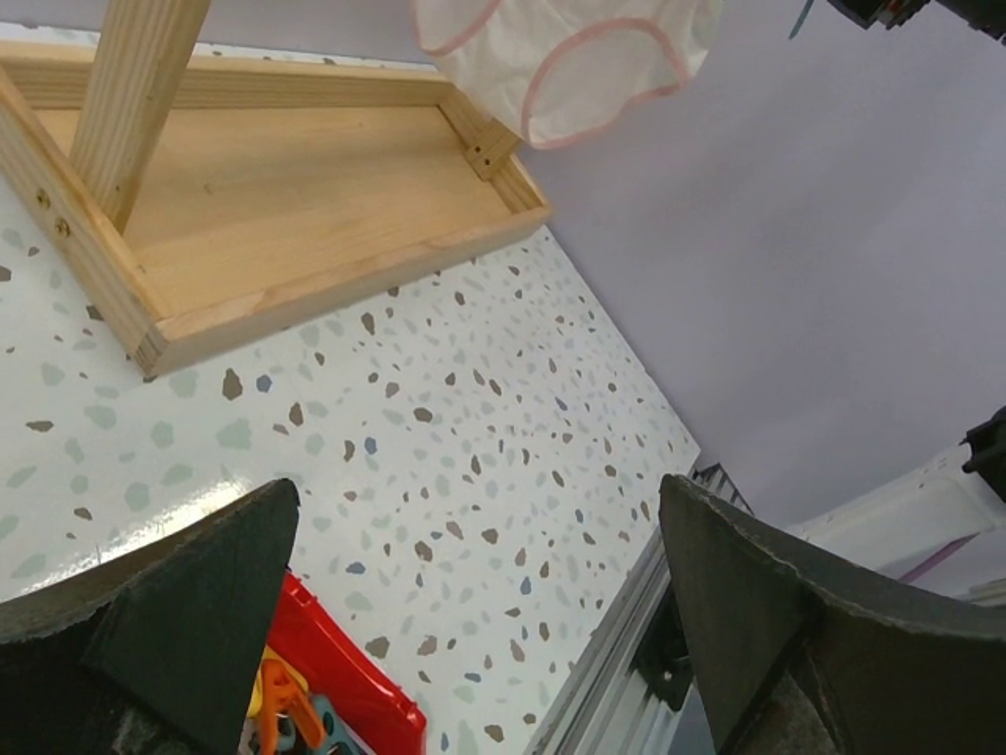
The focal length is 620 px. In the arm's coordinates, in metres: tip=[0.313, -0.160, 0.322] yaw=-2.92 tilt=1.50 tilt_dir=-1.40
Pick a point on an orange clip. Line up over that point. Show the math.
Orange clip: pixel (285, 696)
Where the gripper would land: (145, 685)
Gap right in the image ≈ 0.063 m
Gap up in the image ≈ -0.005 m
Image right, in the arm's axes = (cos(yaw), sin(yaw)) = (cos(-2.92), sin(-2.92)) = (-0.976, -0.220)
Image up, in the arm's axes = (-sin(yaw), cos(yaw)) = (0.220, -0.976)
Move = gap right × image right + gap up × image up = 0.063 × (-0.976, -0.220) + (-0.005) × (0.220, -0.976) = (-0.063, -0.009) m
Target = tip + move = (0.313, -0.160) + (-0.063, -0.009) = (0.250, -0.169) m
Length of the move = √((-0.063)² + (-0.009)²) = 0.064 m
Lined up to begin with (within 0.02 m)? 0.064 ≥ 0.02, so no
